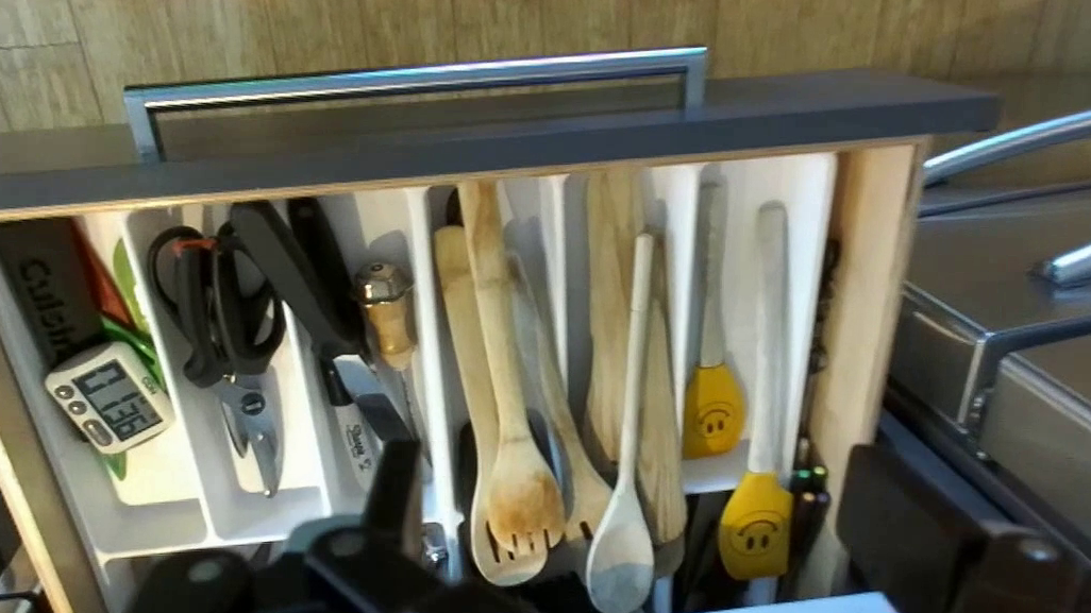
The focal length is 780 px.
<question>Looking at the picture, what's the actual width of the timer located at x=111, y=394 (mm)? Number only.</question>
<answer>64</answer>
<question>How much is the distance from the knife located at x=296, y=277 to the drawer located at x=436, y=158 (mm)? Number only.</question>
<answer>131</answer>
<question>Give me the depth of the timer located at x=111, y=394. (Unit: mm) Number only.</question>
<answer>562</answer>
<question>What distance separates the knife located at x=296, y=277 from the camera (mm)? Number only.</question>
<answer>499</answer>
